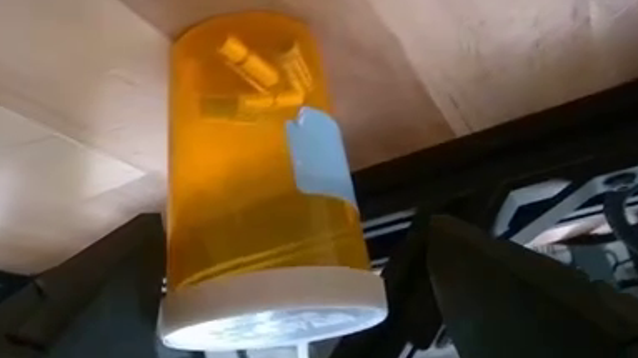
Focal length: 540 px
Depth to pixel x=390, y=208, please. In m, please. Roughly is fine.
~0.20 m.
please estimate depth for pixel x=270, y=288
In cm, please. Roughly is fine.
~9 cm.
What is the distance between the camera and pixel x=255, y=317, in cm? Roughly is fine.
~9 cm.
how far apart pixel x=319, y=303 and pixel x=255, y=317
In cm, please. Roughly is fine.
~1 cm.
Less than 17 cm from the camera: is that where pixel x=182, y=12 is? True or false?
True.
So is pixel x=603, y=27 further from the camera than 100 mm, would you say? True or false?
True.
